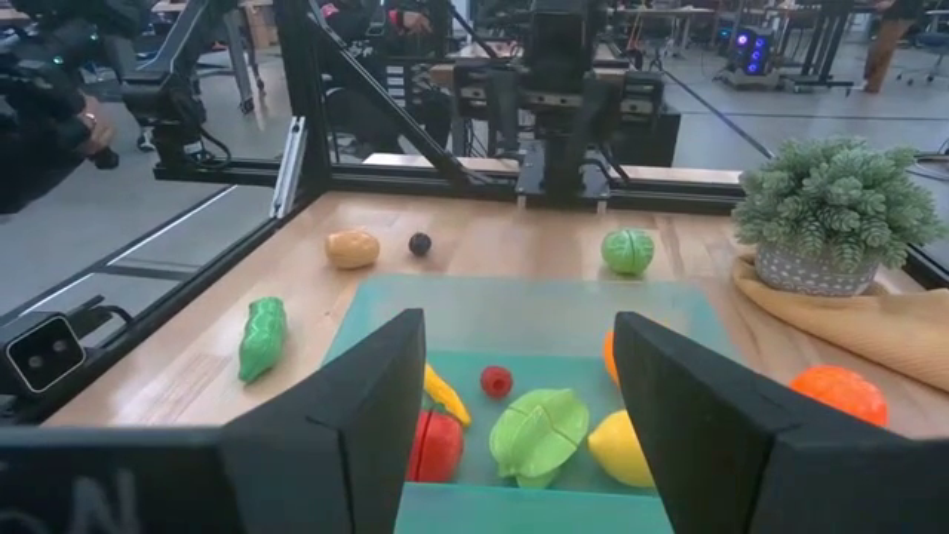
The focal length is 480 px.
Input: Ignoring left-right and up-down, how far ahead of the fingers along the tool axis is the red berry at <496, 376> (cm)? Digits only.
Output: 19.7
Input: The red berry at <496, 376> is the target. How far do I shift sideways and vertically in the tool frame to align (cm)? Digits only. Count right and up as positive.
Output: [0.5, -14.0]
